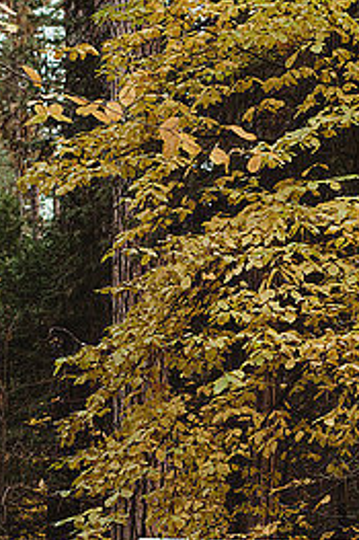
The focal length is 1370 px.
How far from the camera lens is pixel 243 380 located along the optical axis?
9.38m

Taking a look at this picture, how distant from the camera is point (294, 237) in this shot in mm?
10437

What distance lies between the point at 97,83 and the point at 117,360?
303 inches

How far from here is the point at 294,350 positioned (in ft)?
29.1

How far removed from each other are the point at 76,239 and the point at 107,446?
7.61 meters

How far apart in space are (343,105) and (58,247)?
899 centimetres

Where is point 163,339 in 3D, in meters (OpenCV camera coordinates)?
(-0.12, 0.52, 10.14)

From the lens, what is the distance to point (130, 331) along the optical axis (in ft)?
34.1

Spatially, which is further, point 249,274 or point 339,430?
point 249,274

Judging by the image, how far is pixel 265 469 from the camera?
36.4 ft

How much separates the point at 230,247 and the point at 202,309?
2.82 ft

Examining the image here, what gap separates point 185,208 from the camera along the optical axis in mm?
10753

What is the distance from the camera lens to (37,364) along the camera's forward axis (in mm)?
18882

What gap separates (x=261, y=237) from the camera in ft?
30.6

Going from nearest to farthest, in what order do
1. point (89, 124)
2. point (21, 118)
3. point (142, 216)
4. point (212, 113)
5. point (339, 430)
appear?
point (339, 430) → point (142, 216) → point (212, 113) → point (89, 124) → point (21, 118)

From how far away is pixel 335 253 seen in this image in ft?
31.2

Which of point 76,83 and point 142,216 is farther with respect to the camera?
point 76,83

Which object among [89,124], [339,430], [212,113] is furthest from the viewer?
[89,124]

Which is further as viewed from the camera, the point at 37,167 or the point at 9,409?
the point at 9,409

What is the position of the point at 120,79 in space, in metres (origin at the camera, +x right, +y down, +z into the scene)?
(-0.49, -1.57, 11.48)

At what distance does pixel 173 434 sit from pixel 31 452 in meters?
7.93

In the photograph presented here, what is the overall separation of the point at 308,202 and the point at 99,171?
2328mm

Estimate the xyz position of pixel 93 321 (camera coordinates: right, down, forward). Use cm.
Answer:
(-117, 70, 1865)
